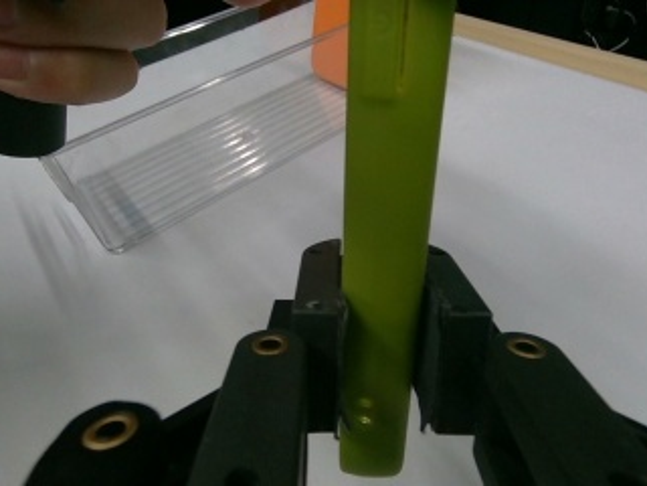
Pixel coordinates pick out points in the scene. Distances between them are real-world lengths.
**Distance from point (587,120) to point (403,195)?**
29.7 cm

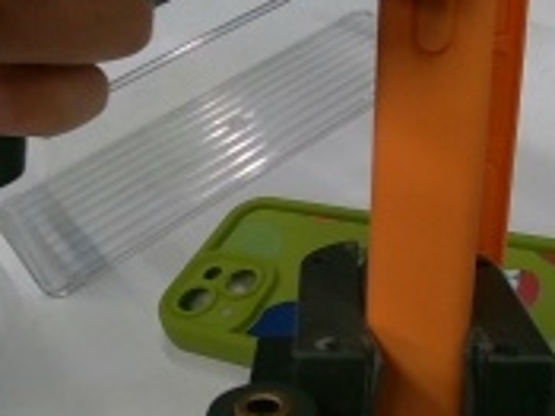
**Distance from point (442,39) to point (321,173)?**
25.6 cm

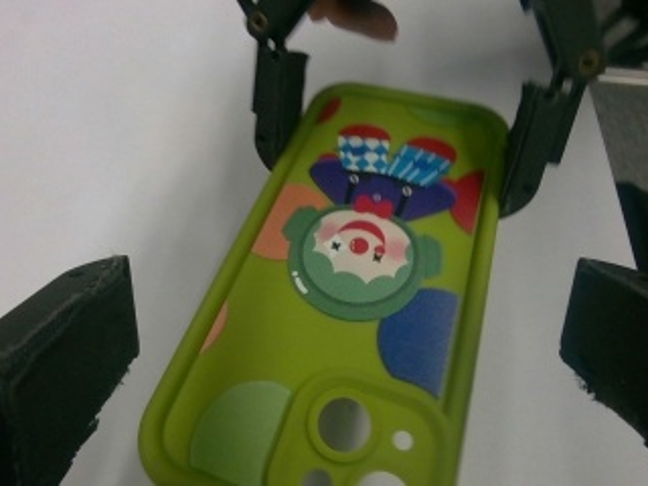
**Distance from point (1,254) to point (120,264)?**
18.2 cm

